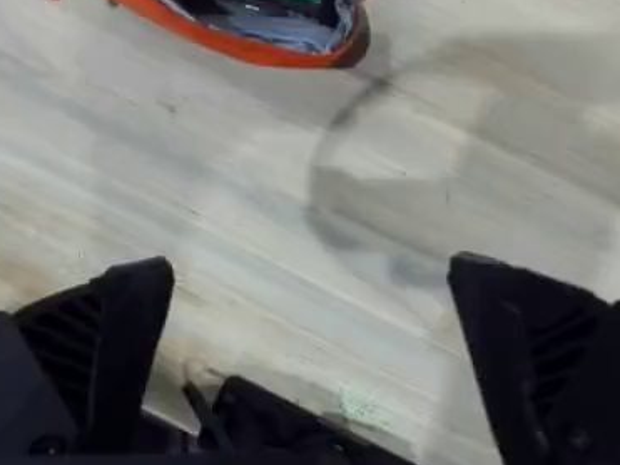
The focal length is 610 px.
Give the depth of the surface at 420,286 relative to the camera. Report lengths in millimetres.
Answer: Approximately 436 millimetres.
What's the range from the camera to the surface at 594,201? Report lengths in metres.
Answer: Approximately 0.401 metres.
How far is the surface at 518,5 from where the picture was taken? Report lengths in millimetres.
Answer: Approximately 376 millimetres.
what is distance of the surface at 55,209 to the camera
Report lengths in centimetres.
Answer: Approximately 46.5 centimetres.
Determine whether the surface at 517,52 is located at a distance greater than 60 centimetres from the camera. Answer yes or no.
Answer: No.
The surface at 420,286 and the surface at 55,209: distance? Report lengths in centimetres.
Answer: Approximately 28.0 centimetres.
